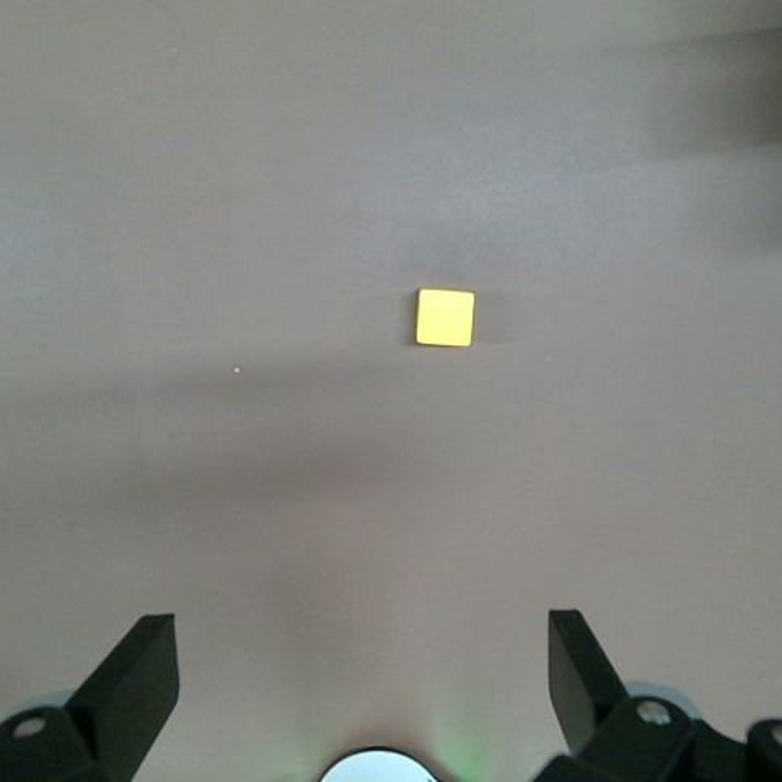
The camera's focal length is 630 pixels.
The real-world width of the yellow block is close to 0.053 metres.
The yellow block appears at a camera distance of 0.575 metres.
